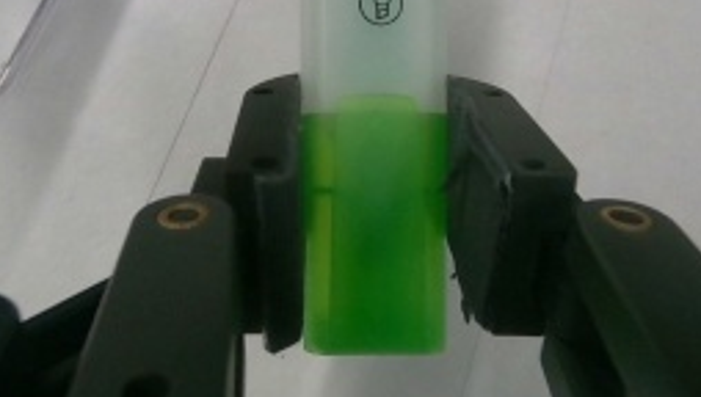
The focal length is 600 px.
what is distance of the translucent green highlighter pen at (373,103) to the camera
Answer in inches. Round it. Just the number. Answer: 3
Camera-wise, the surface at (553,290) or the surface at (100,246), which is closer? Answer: surface at (553,290)
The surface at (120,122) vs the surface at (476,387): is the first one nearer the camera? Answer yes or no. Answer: No.
